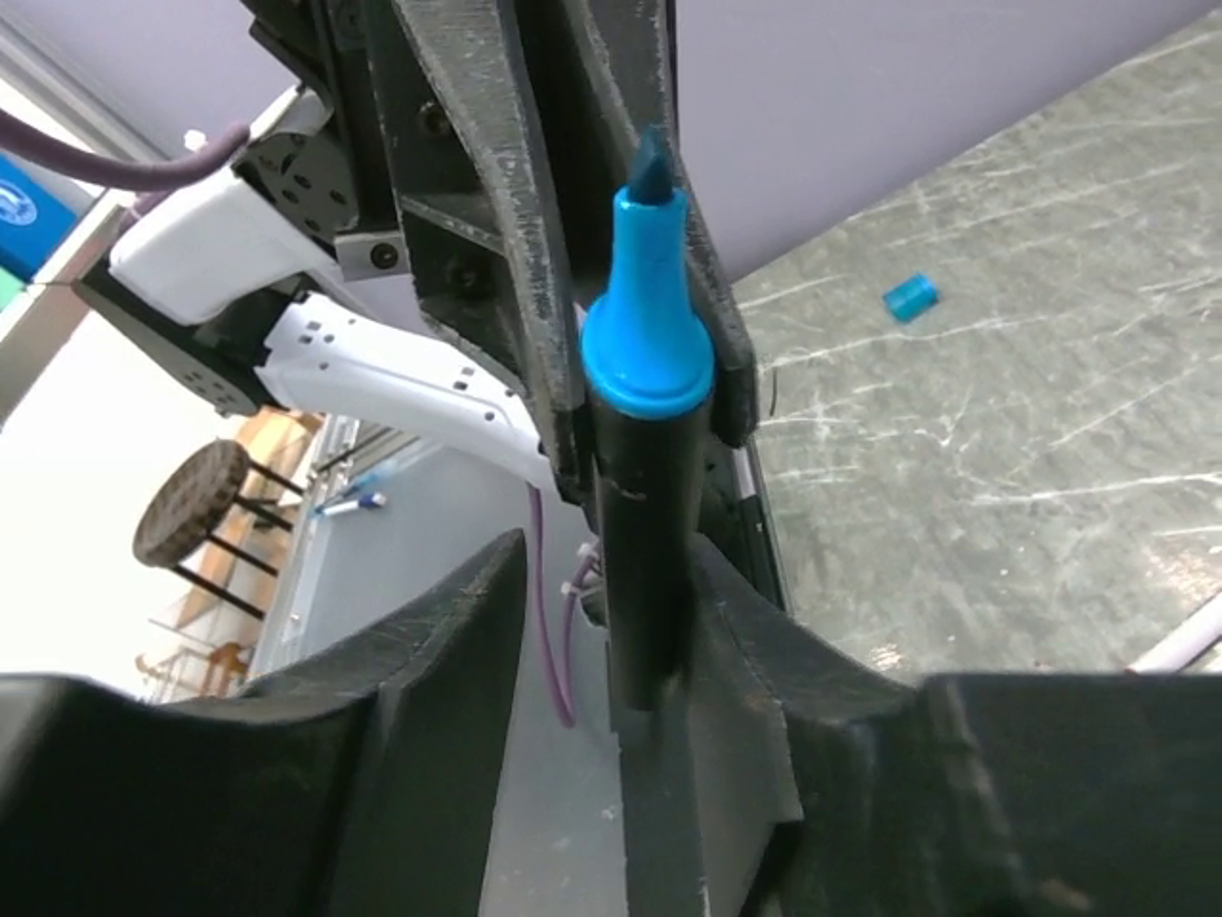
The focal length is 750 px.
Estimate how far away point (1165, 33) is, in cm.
55.1
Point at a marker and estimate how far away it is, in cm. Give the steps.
Pixel: (646, 348)
Opposite edges: (594, 425), (708, 414)
Size in pixels = √((708 - 594)² + (425 - 414)²) = 115 px
Physical size ≈ 1.4 cm
Depth = focal length · physical size / size in pixels = 750 · 1.4 / 115 = 9.1 cm
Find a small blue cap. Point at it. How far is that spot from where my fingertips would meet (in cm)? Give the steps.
Where the fingertips would meet: at (598, 548), depth ≈ 14.9 cm
Small blue cap: at (913, 297), depth ≈ 52.1 cm
Forward = object depth - fingertip depth = 52.1 - 14.9 = 37.2 cm
Right of the fingertips ≈ 20.6 cm
Down from the fingertips ≈ -12.8 cm
Total distance = √(forward² + right² + down²) = √(37.2² + 20.6² + (-12.8)²) = 44.4 cm
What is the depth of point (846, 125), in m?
0.605
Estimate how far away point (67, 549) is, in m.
1.968
